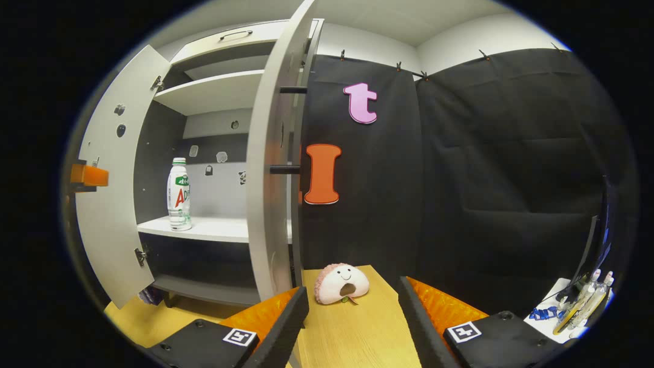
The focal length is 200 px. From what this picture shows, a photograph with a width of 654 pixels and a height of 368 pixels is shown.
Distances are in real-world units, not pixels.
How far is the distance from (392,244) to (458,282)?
0.485 m

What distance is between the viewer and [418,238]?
1.047 metres

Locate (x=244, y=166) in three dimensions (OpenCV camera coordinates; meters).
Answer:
(-0.343, -0.090, 0.751)

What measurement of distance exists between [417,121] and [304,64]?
908 mm

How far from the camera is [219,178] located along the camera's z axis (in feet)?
2.389

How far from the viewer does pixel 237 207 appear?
2.459ft

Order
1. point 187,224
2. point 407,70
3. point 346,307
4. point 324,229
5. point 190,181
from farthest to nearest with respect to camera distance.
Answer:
point 407,70, point 324,229, point 190,181, point 346,307, point 187,224

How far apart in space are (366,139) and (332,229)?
58.3cm

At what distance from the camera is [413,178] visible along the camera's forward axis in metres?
1.055

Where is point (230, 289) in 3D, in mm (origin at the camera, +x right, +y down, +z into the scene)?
(-314, 357, 465)

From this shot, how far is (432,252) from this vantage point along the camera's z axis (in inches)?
37.51

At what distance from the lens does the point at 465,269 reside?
0.739m

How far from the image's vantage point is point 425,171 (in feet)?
3.482

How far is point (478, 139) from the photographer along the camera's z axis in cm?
74.4

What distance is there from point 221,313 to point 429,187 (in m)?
1.262

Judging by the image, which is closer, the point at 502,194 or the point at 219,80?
the point at 219,80

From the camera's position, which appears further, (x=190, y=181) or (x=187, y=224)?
(x=190, y=181)

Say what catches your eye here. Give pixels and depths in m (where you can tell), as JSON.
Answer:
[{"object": "pink plush toy", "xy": [341, 282], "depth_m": 0.619}, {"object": "wooden table", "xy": [341, 350], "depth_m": 0.353}, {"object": "bottle", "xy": [178, 194]}]
